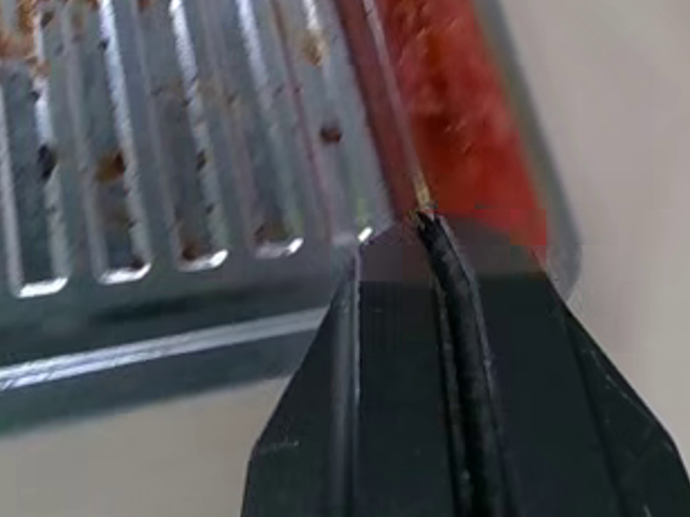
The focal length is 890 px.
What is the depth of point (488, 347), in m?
0.067
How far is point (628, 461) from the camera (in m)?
0.061
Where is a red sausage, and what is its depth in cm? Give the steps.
Position in the image: (455, 95)
Opposite edges: (384, 39), (472, 11)
Size in pixels = √((472 - 384)² + (39 - 11)²) = 92 px
True size ≈ 1.8 cm
Distance from the camera = focal length × true size / size in pixels = 890 × 1.8 / 92 = 17.4 cm
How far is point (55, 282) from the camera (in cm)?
13.9
